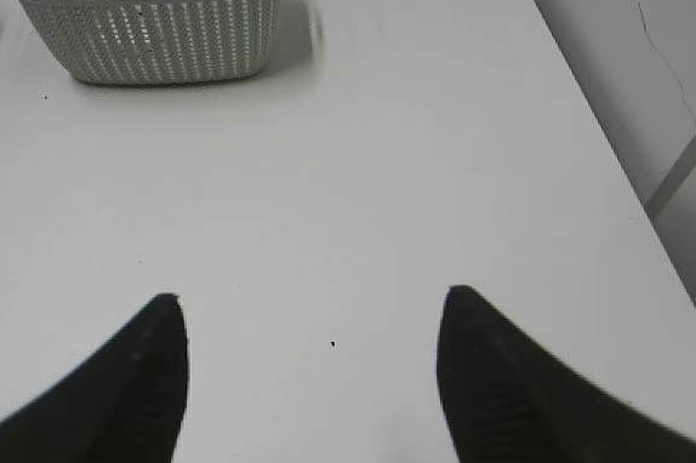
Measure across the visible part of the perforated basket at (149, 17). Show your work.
True span: about 18.6 cm
Edges: (27, 15), (279, 15)
Apparent span = 279 - 27 = 252 px
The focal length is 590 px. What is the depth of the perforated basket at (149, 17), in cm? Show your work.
Distance = focal length * true span / apparent span = 590 * 18.6 / 252 = 43.5 cm
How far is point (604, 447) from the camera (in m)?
0.07
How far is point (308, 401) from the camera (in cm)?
33.8
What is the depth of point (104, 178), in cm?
44.0
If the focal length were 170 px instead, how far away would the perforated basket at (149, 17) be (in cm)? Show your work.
Distance = focal length * true span / apparent span = 170 * 18.6 / 252 = 12.5 cm
